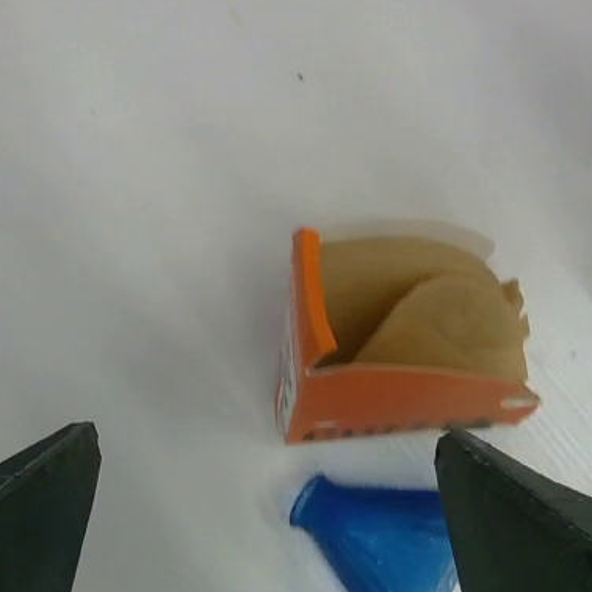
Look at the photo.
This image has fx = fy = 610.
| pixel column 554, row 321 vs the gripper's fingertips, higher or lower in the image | Higher |
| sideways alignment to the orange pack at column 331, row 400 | Right by 2.8 cm |
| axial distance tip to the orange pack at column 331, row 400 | 7.2 cm |
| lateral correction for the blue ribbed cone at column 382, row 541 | Right by 6.2 cm |
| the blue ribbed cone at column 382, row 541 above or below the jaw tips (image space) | Below |
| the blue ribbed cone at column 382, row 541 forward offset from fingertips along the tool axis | 5.3 cm |
